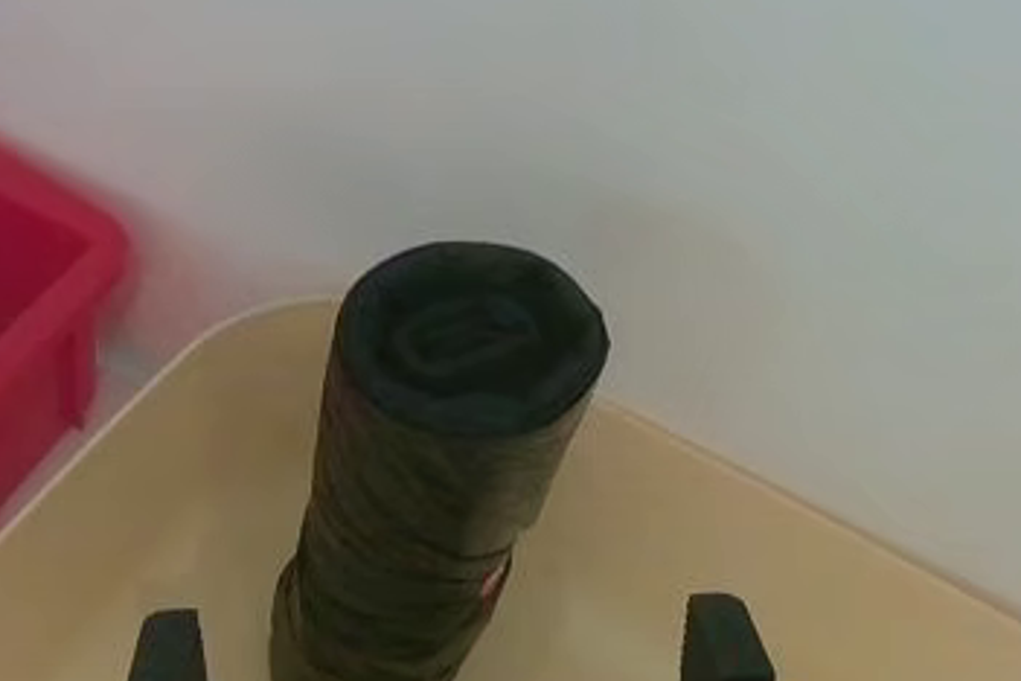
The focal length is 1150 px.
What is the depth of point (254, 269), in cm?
32.5
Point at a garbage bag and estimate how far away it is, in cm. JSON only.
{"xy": [431, 490], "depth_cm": 20.5}
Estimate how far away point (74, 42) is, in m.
0.306
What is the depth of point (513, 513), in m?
0.217
